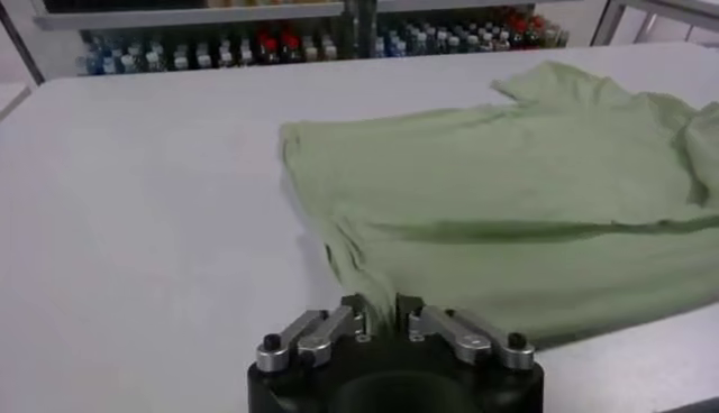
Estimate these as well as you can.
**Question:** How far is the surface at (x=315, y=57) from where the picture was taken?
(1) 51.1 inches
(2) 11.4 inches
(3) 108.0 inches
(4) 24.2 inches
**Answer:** (1)

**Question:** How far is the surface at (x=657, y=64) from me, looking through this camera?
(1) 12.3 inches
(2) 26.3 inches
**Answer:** (2)

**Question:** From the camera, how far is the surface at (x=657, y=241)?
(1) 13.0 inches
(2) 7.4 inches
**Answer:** (1)

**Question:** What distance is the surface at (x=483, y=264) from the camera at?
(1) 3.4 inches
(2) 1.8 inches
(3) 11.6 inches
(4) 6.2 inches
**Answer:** (3)

